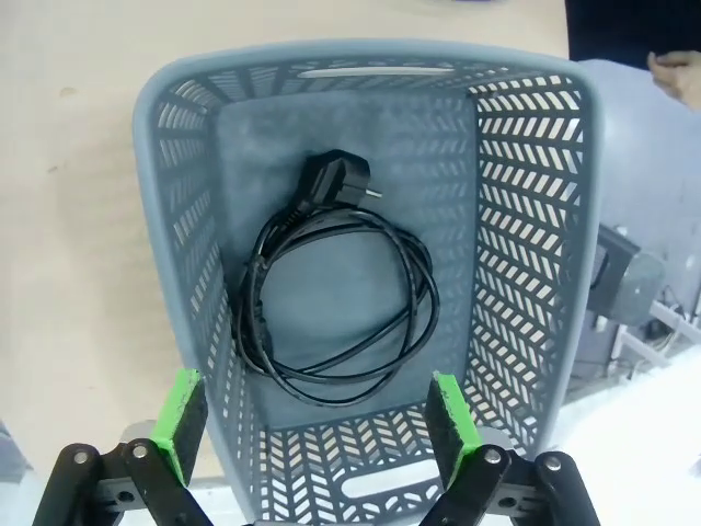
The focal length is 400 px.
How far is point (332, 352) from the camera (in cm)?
32.6
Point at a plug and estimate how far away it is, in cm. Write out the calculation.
Location: (334, 178)
Edge pixels: (298, 185), (369, 174)
Apparent span = sqrt((369 - 298)^2 + (185 - 174)^2) = 72 px
Physical span: about 4.7 cm
Depth = focal length * physical span / apparent span = 400 * 4.7 / 72 = 26.1 cm
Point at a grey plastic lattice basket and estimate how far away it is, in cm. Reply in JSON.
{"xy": [478, 137], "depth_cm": 28.3}
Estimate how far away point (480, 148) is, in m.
0.286
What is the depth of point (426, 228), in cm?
30.5
